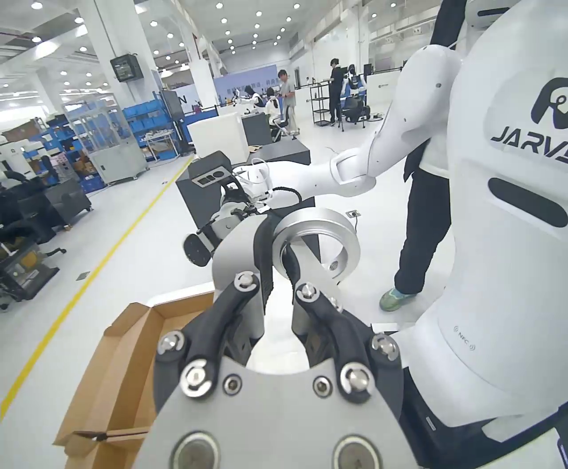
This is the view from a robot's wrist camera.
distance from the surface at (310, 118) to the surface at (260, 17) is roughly 3.18 meters
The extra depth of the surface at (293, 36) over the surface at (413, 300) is 4.80 meters.
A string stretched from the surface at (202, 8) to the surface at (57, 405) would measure 8.51 meters.
